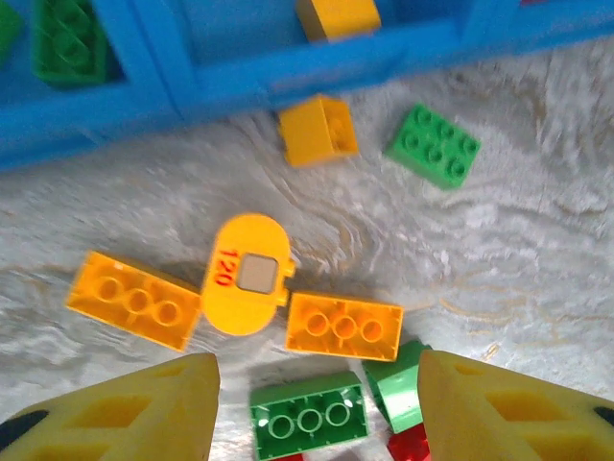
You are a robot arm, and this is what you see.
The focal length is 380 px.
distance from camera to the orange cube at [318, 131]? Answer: 0.202 metres or so.
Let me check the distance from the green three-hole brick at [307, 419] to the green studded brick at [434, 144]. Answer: Approximately 0.175 metres.
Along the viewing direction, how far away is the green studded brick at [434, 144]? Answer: Approximately 0.221 metres.
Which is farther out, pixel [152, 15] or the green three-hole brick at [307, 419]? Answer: The green three-hole brick at [307, 419] is further away.
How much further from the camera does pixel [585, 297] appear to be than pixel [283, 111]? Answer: About 0.043 metres further away.
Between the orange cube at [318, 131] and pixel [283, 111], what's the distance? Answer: That's roughly 0.026 metres.
